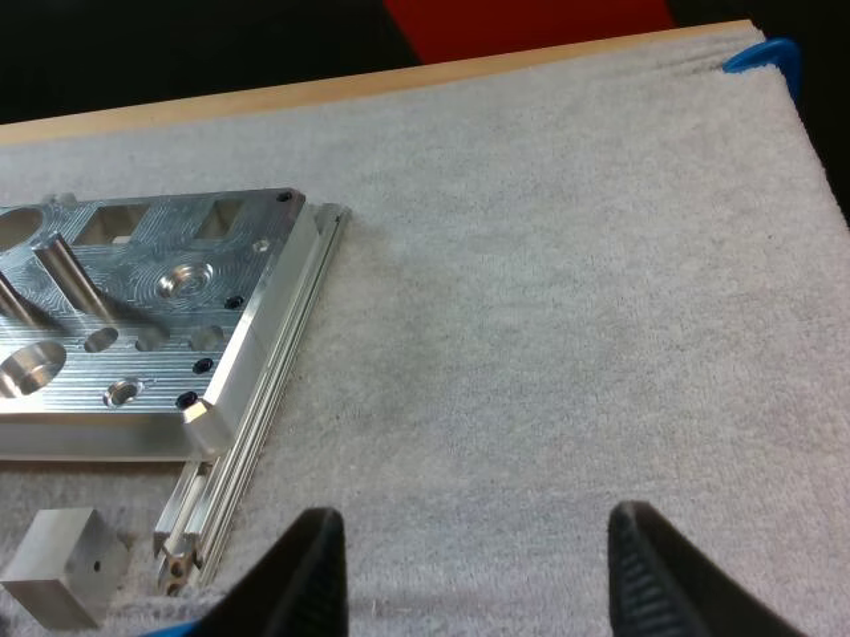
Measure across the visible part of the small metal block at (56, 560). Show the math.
Physical size ≈ 4.7 cm
Edges: (21, 541), (112, 591)
Size in the image = √((112 - 21)² + (591 - 541)²) = 104 px
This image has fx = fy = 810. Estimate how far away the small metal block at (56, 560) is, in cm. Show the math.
Distance from the camera = focal length · physical size / size in the image = 810 · 4.7 / 104 = 36.6 cm
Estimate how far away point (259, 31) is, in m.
1.009
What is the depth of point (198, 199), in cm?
51.8
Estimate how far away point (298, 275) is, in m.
0.491
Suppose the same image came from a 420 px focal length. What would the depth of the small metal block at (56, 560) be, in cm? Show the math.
Distance from the camera = focal length · physical size / size in the image = 420 · 4.7 / 104 = 19.0 cm
